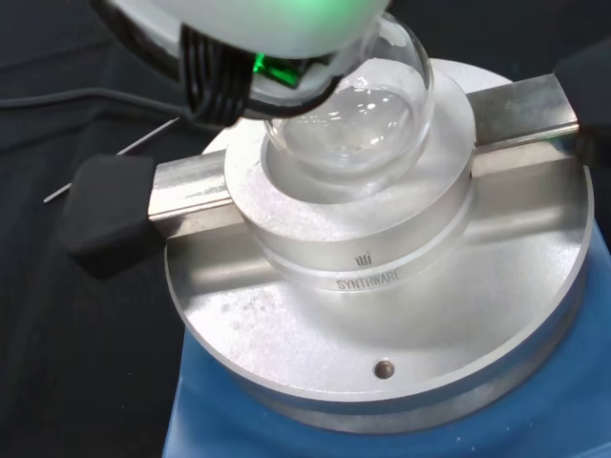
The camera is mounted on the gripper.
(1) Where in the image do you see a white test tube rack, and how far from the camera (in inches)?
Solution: I can't find the white test tube rack in this picture.
(2) Find the distance between the round metal block located at [316, 334] and the camera. I need it in inches.
Solution: Depth: 6.8 inches.
(3) what depth is the spot at pixel [597, 241] at
I need it in inches.
Solution: Estimated at 7.9 inches.
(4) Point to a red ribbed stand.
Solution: I don't see a red ribbed stand.
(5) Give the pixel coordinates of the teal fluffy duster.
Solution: I can't spot any teal fluffy duster.
(6) Not the pixel distance, the real one: how far is the spot at pixel [46, 256] from the spot at pixel [368, 208] (inches)?
Solution: Looks like 10.2 inches.
